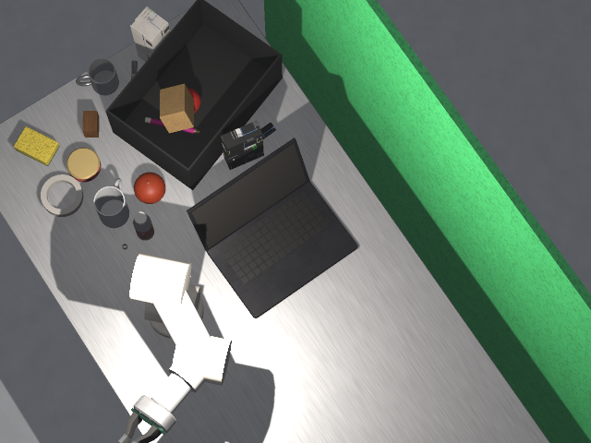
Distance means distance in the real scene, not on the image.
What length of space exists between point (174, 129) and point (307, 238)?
16.99 inches

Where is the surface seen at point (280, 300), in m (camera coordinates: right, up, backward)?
(-0.038, -0.197, -3.994)

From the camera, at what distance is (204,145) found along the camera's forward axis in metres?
4.110

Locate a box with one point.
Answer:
[149, 32]

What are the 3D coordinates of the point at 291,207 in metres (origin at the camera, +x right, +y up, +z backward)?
(-0.011, 0.036, -4.057)

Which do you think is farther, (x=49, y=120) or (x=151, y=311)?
(x=49, y=120)

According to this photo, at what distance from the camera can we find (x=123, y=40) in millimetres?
5099

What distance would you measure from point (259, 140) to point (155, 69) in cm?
34.5

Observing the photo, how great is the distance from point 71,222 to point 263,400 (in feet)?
2.184

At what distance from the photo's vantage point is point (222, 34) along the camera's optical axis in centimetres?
416.5

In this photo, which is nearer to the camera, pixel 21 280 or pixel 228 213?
pixel 228 213

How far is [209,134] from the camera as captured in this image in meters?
4.118

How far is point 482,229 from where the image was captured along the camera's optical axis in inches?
149.81

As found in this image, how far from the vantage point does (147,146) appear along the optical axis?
3.988 m

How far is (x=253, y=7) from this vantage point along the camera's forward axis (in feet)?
16.826

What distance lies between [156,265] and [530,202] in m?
1.753

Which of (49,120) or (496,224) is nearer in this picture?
(496,224)

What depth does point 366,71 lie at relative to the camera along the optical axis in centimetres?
393.7
